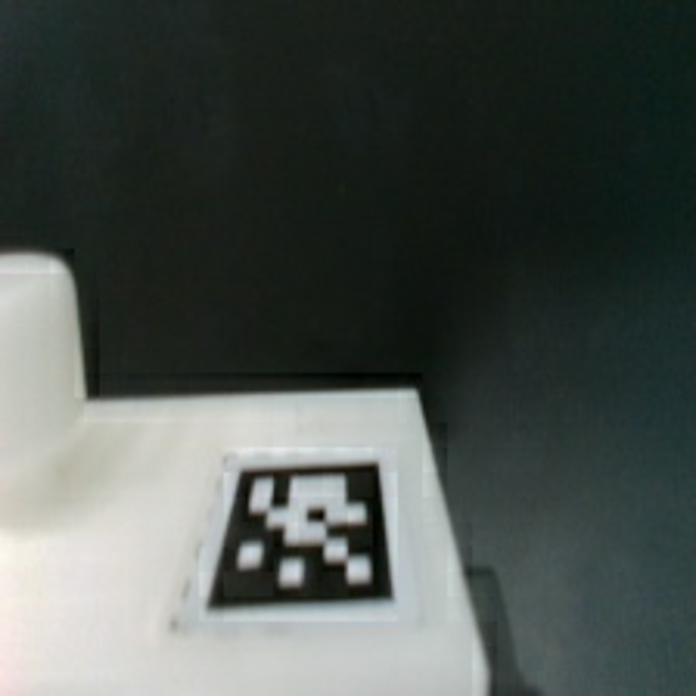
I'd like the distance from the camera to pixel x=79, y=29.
91 mm
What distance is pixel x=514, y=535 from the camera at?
106 mm
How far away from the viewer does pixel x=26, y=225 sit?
96 mm
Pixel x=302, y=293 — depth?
98 mm
